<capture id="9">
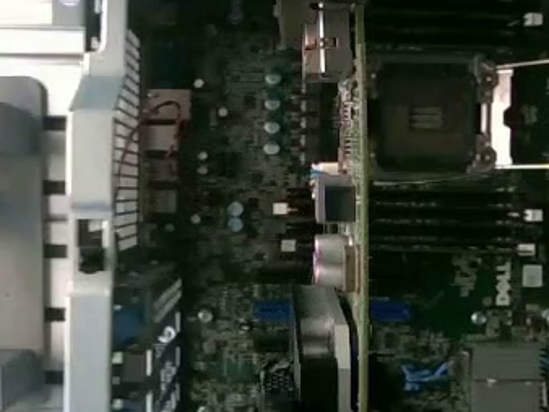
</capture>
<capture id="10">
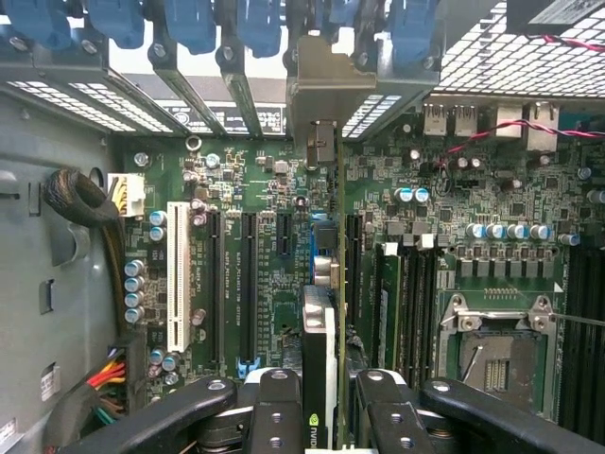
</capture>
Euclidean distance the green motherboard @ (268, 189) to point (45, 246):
11.5cm
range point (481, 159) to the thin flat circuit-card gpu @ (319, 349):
16.7cm
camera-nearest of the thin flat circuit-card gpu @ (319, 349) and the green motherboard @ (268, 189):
The thin flat circuit-card gpu
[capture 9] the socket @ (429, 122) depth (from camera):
38.1cm
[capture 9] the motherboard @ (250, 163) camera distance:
38.4cm
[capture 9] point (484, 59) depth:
37.8cm
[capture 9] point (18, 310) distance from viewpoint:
40.2cm
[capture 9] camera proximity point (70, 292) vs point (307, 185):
Point (70, 292)
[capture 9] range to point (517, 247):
36.9cm
